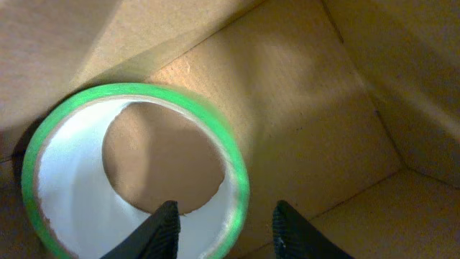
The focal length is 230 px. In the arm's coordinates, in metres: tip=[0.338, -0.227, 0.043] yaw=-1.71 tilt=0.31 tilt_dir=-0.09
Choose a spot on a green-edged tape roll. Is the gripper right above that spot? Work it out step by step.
Green-edged tape roll: pixel (125, 89)
Going straight down, the gripper lands at: (230, 172)
Gap right in the picture ≈ -0.045 m
Gap up in the picture ≈ 0.049 m
Picture right, in the arm's axes = (cos(yaw), sin(yaw)) = (cos(-1.71), sin(-1.71)) = (-0.139, -0.990)
Picture up, in the arm's axes = (-sin(yaw), cos(yaw)) = (0.990, -0.139)
Move = gap right · picture right + gap up · picture up = -0.045 · (-0.139, -0.990) + 0.049 · (0.990, -0.139) = (0.055, 0.038) m
Target = tip + move = (0.338, -0.227) + (0.055, 0.038) = (0.393, -0.189) m
Distance to move = √(0.055² + 0.038²) = 0.067 m
Lined up (within 0.02 m)? 0.067 ≥ 0.02, so no
